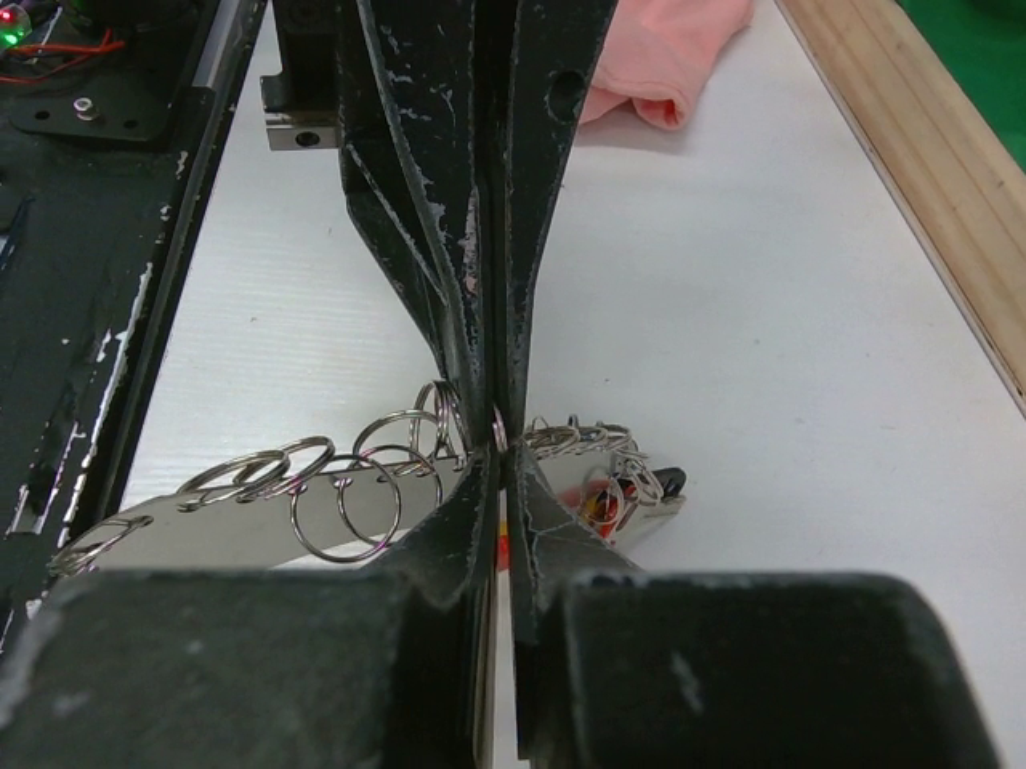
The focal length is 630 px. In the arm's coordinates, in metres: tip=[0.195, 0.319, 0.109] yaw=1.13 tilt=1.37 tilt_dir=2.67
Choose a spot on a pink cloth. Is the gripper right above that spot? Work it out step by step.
Pink cloth: pixel (664, 44)
Where the gripper would land: (467, 551)
Gap right in the picture ≈ 0.103 m
Gap up in the picture ≈ 0.288 m
Picture right, in the arm's axes = (cos(yaw), sin(yaw)) = (cos(1.13), sin(1.13)) = (0.427, 0.904)
Picture up, in the arm's axes = (-sin(yaw), cos(yaw)) = (-0.904, 0.427)
Move = gap right * picture right + gap up * picture up = 0.103 * (0.427, 0.904) + 0.288 * (-0.904, 0.427) = (-0.216, 0.216) m
New position = tip + move = (0.195, 0.319) + (-0.216, 0.216) = (-0.021, 0.535) m
Distance to move = sqrt((-0.216)^2 + 0.216^2) = 0.305 m
Lined up (within 0.02 m)? 0.305 >= 0.02, so no
